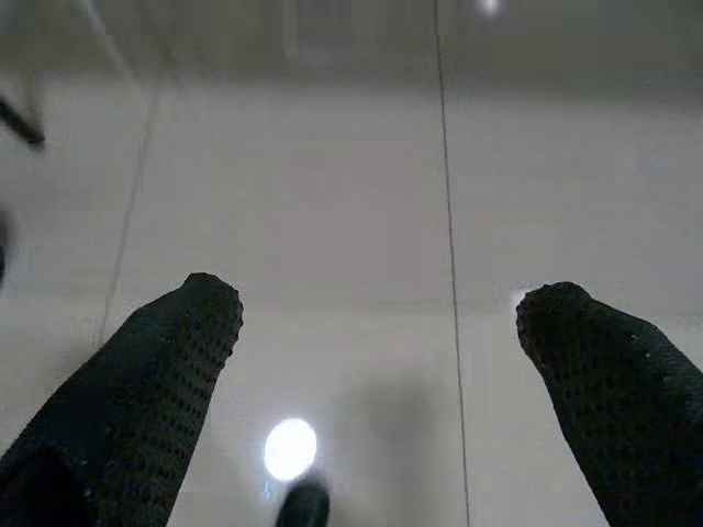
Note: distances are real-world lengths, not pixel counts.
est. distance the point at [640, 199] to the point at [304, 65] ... 0.698 meters
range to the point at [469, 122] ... 0.862 meters
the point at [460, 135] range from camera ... 0.851 meters
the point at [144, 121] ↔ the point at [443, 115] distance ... 0.573 meters
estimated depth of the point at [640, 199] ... 0.825 meters
